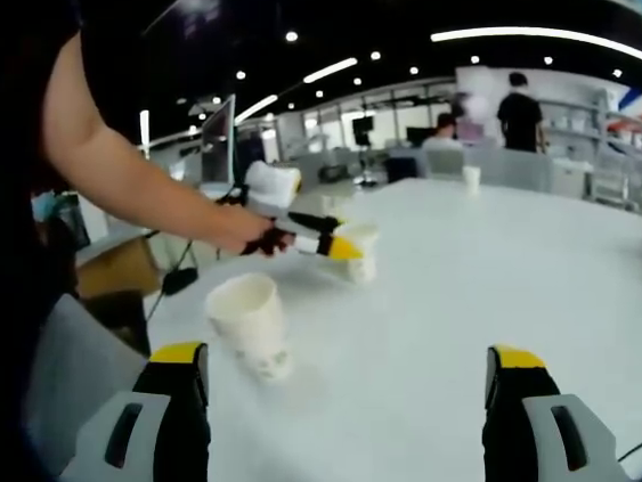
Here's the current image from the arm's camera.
1. From the camera, how far is the white table at pixel (447, 307), in centimetres? Leave out the unit.
28.4
2. Along the viewing direction, how far away is point (458, 287), in centimetres? Leave out the unit.
31.2
3. Depth reading at point (456, 114), in centimetres? Leave out the unit.
230.3
4. If I'm looking through this camera, how far away is point (283, 338), in centimetres? Leave out the unit.
22.3
